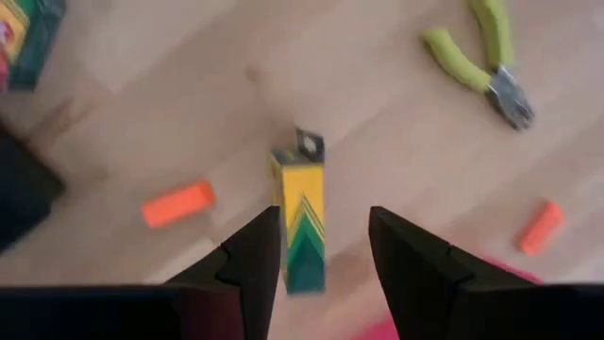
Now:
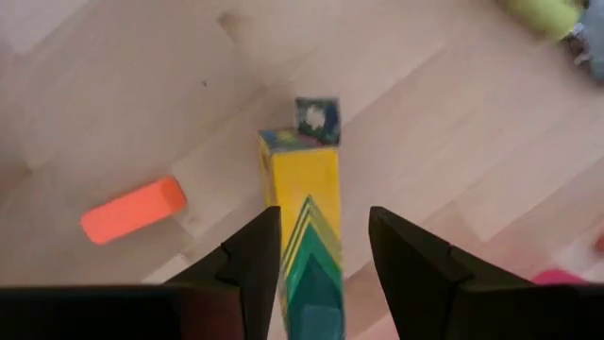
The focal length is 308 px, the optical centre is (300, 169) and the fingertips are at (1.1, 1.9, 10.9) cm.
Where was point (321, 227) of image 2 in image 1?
[312, 217]
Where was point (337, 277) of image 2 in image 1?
[322, 252]
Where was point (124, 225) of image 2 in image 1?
[171, 214]
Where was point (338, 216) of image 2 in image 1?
[322, 212]
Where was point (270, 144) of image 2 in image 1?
[279, 162]
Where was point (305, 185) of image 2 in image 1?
[302, 189]
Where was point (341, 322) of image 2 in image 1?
[323, 282]
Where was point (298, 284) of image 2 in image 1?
[296, 253]
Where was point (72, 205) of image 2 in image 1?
[134, 198]
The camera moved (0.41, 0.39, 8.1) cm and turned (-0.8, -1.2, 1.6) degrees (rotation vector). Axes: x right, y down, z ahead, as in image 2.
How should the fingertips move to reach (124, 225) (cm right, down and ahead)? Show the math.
In image 1: (171, 214)
Lens distortion: small
Corrected for the turn = (171, 214) rotated by (0.8, 1.2, -1.6) degrees = (180, 213)
Disparity in x = 180 - 124 = 56 px
Pixels from centre = 180 - 300 = -120 px
Depth = (focal length * move right - pixels from centre * move ahead) / disparity = (308 * 0.41 - (-120) * 8.1) / 56 = (126.28 - (-972)) / 56 = 1098.28 / 56 = 19.6 cm
Right of the camera = (x - centre x) * depth / focal length = (124 - 300) * 19.6 / 308 = -11.2 cm
Down from the camera = (y - centre y) * depth / focal length = (225 - 169) * 19.6 / 308 = 3.6 cm
From the fingertips = (right, down, depth) - fingertips = (-11.2, 3.6, 19.6) - (1.1, 1.9, 10.9) = (-12.3, 1.7, 8.7) cm
Between the fingers? no
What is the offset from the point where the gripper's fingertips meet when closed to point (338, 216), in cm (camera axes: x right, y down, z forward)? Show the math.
In image 1: (322, 212)
Lens distortion: small
Corrected for the turn = (322, 212) rotated by (0.8, 1.2, -1.6) degrees = (330, 207)
Disparity in y = 207 - 216 = -9 px, too small to triangulate
Depth ≈ 13.5 cm
Right of the camera = (x - centre x) * depth / focal length = (338 - 300) * 13.5 / 308 = 1.7 cm
Down from the camera = (y - centre y) * depth / focal length = (216 - 169) * 13.5 / 308 = 2.1 cm
From the fingertips = (right, down, depth) - fingertips = (1.7, 2.1, 13.5) - (1.1, 1.9, 10.9) = (0.6, 0.2, 2.6) cm
Between the fingers? no
